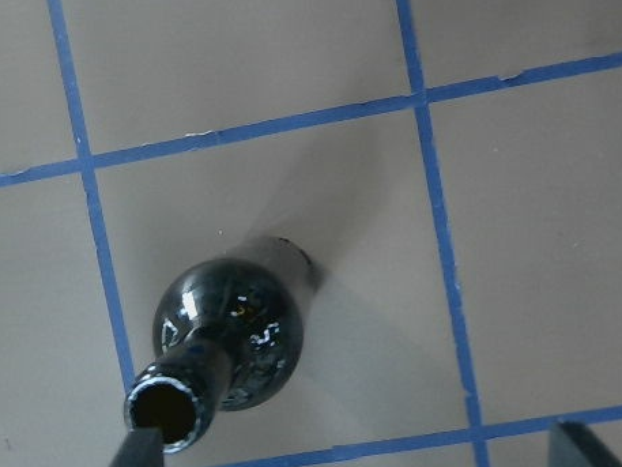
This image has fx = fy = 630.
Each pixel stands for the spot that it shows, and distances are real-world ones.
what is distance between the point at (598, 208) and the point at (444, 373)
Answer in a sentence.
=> Going straight from the point at (598, 208) to the point at (444, 373) covers 15.4 cm.
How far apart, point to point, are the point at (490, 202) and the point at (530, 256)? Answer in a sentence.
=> A string stretched from the point at (490, 202) to the point at (530, 256) would measure 4.6 cm.
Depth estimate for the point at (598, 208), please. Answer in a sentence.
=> Measured from the camera, the point at (598, 208) is 42.5 cm away.
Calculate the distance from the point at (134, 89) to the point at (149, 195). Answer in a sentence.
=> The straight-line distance between the point at (134, 89) and the point at (149, 195) is 7.6 cm.
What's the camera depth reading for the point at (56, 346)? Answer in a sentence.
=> The z-distance from the camera to the point at (56, 346) is 46.7 cm.
